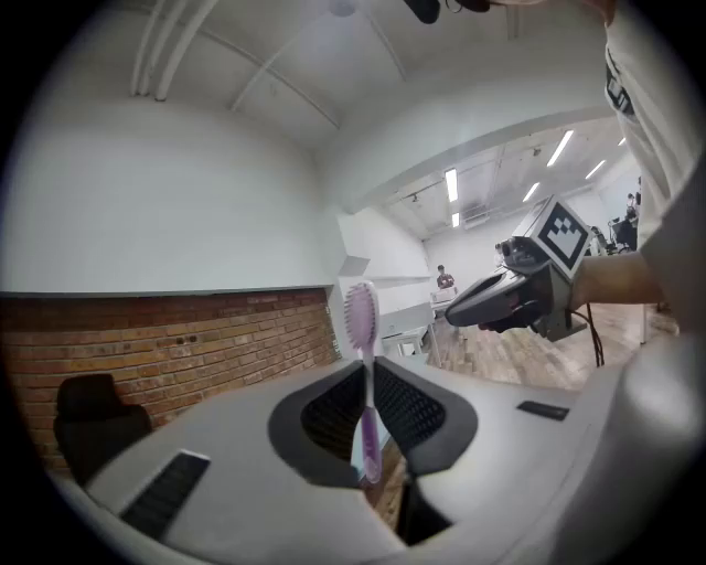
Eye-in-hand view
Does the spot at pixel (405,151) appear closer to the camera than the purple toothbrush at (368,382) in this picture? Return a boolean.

False

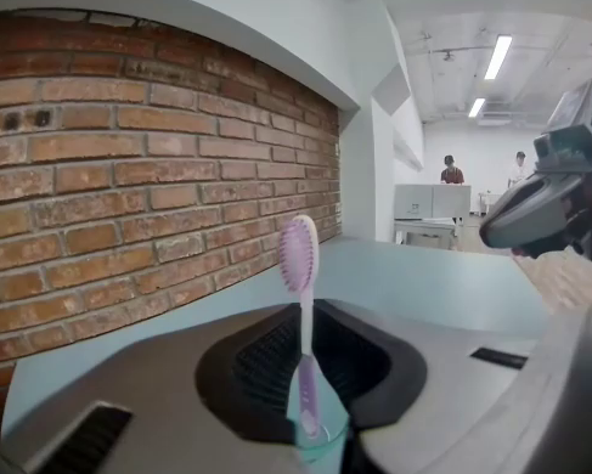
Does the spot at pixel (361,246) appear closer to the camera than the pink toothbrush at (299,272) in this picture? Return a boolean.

False

